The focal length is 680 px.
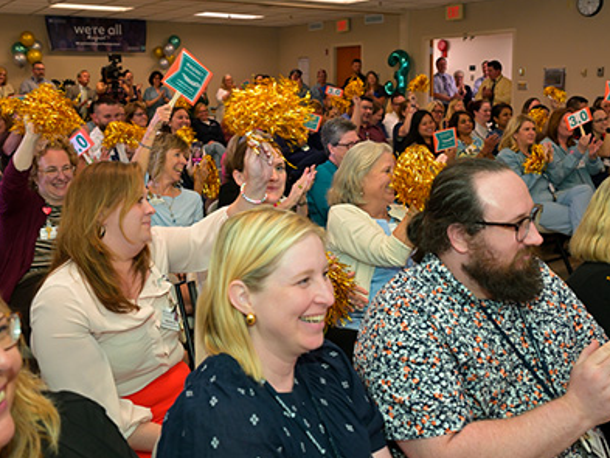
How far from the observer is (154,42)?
52.2 feet

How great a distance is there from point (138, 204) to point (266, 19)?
46.4 ft

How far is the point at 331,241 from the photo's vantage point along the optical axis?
3.15 meters

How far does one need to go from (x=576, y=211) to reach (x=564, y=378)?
13.6 feet

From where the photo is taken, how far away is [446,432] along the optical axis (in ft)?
5.27

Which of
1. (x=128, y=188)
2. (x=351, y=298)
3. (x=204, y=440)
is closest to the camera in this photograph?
(x=204, y=440)

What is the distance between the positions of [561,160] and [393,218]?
3.25 meters

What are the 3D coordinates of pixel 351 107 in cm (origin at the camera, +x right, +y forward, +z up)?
(60, 882, 157)

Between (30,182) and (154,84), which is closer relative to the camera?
(30,182)

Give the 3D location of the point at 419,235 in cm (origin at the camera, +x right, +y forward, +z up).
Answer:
(34, 203, -2)

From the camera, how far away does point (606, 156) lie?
25.1 ft

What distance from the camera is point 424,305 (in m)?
1.76

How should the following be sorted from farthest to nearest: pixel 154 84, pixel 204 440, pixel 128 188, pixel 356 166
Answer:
pixel 154 84 → pixel 356 166 → pixel 128 188 → pixel 204 440

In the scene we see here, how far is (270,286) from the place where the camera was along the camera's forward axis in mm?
1524

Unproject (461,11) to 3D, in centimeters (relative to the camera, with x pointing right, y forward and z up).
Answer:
(287, 1252, 399)

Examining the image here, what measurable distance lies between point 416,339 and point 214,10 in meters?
12.9

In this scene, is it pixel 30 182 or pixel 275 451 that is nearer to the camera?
pixel 275 451

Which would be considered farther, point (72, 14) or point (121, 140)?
point (72, 14)

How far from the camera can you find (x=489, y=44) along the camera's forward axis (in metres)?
15.2

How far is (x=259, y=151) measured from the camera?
282 centimetres

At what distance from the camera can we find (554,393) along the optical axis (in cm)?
186

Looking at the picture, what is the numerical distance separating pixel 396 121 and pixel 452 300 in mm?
8071

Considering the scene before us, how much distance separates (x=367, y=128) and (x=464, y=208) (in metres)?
6.75
